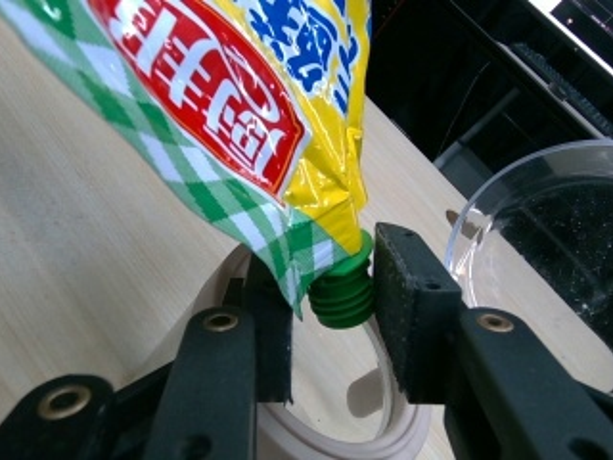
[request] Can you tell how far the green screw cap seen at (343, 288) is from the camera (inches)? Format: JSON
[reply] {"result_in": 3.5}
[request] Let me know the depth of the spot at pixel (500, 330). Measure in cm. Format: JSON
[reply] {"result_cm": 7.1}
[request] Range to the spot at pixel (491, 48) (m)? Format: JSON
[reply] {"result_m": 1.340}
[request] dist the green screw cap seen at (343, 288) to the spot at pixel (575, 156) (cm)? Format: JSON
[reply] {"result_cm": 10.2}
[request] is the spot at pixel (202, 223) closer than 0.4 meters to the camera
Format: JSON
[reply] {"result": true}
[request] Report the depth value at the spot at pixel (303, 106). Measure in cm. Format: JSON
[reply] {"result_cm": 7.3}
